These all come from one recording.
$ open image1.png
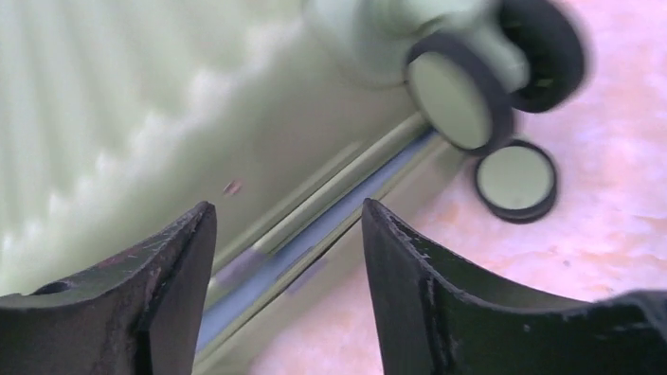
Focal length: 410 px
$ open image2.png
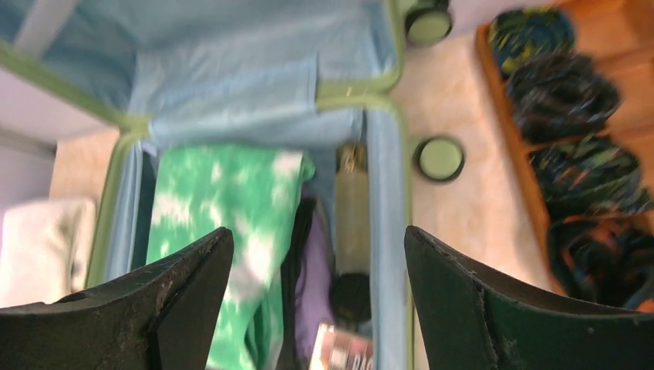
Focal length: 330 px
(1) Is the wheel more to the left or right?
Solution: Right.
